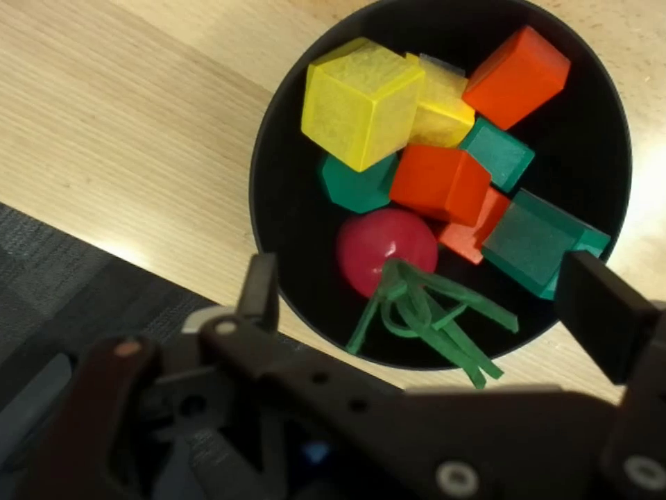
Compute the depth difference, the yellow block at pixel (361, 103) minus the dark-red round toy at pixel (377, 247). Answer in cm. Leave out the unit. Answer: -5.3
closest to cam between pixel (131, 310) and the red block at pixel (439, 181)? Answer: red block at pixel (439, 181)
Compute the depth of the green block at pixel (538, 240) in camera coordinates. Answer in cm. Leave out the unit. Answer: 23.5
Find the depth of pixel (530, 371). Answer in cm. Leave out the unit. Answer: 32.0
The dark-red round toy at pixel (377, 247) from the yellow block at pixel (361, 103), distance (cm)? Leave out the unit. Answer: 7.8
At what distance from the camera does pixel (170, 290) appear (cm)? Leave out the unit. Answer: 114.1
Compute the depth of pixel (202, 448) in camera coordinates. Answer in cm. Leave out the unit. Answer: 133.1
